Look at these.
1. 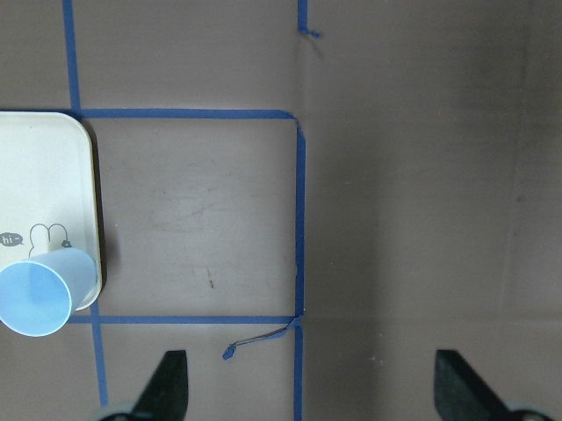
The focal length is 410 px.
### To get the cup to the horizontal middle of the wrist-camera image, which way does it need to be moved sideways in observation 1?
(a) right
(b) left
a

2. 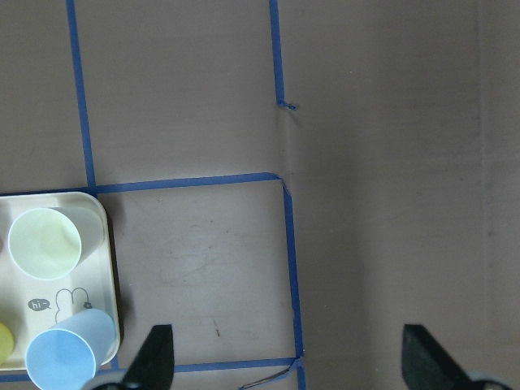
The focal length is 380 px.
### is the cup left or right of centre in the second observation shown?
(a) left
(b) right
a

